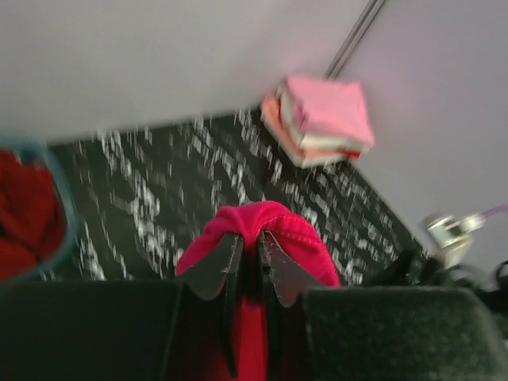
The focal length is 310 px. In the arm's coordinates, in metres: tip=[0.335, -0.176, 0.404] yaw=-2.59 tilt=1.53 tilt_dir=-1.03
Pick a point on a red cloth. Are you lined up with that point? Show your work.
Red cloth: pixel (297, 237)
Where the gripper would land if it went straight down: (251, 233)
Error right in the image ~ 0.012 m
Error up in the image ~ -0.012 m
Image right, in the arm's axes = (cos(yaw), sin(yaw)) = (cos(-2.59), sin(-2.59)) = (-0.852, -0.524)
Image up, in the arm's axes = (-sin(yaw), cos(yaw)) = (0.524, -0.852)
Move = error right * image right + error up * image up = 0.012 * (-0.852, -0.524) + (-0.012) * (0.524, -0.852) = (-0.017, 0.004) m
Target = tip + move = (0.335, -0.176) + (-0.017, 0.004) = (0.318, -0.172) m
Distance to move = sqrt((-0.017)**2 + 0.004**2) = 0.017 m
Lined up (within 0.02 m)? 0.017 < 0.02, so yes
